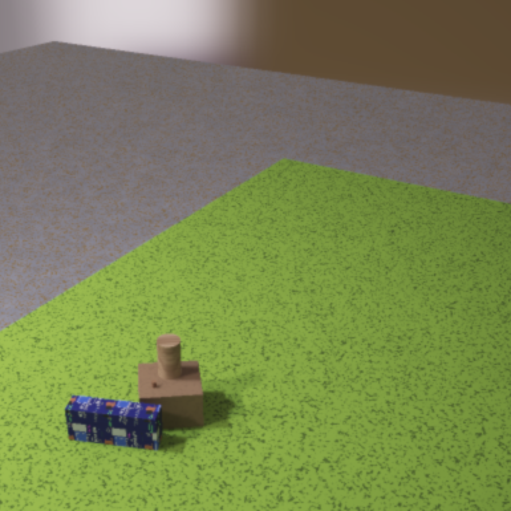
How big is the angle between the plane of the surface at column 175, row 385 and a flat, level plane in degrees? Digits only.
2

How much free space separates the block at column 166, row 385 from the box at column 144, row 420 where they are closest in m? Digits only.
0.005

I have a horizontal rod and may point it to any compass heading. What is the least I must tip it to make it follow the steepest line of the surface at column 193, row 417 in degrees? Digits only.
90

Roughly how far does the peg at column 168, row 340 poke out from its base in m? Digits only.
0.052

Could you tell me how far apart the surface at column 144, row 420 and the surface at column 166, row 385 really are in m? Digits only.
0.067

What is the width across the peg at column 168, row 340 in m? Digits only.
0.031

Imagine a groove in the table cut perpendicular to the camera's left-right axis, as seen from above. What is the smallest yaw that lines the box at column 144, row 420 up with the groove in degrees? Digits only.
84

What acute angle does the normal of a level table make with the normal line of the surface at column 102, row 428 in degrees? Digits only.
90

